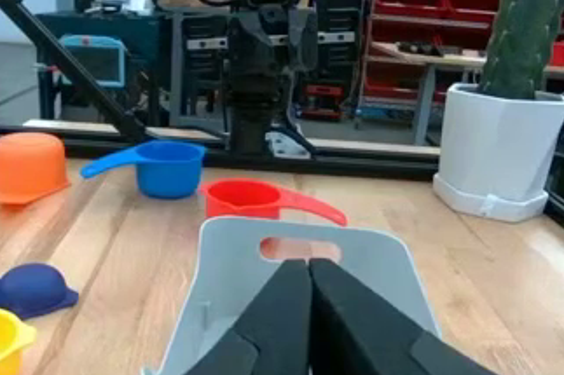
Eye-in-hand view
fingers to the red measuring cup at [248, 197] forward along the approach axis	42.0 cm.
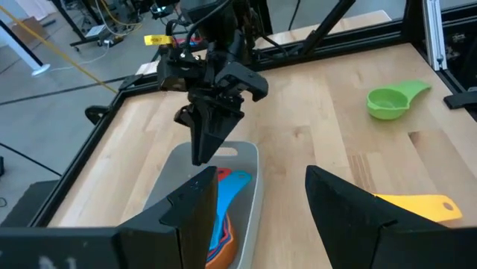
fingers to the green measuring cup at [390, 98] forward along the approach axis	29.5 cm.
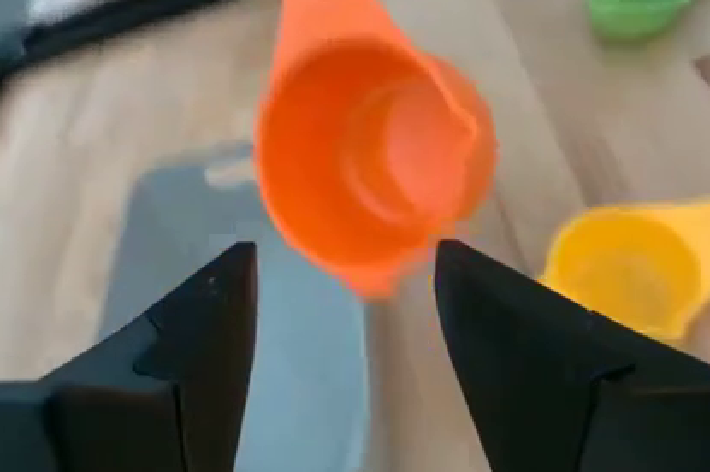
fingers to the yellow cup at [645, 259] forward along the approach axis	14.9 cm.
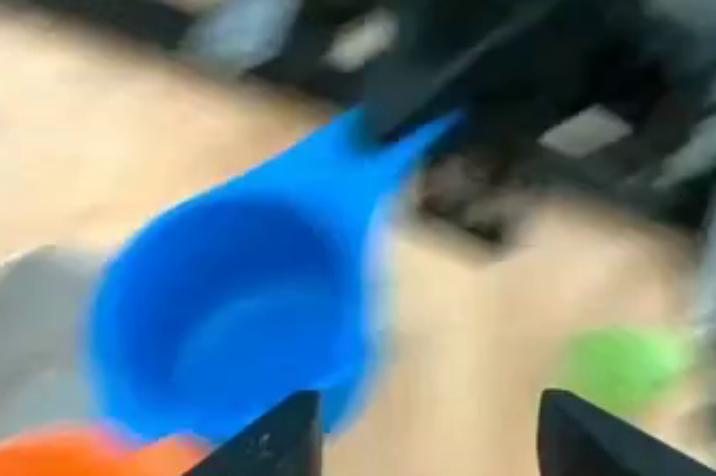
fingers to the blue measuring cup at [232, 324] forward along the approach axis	10.1 cm.
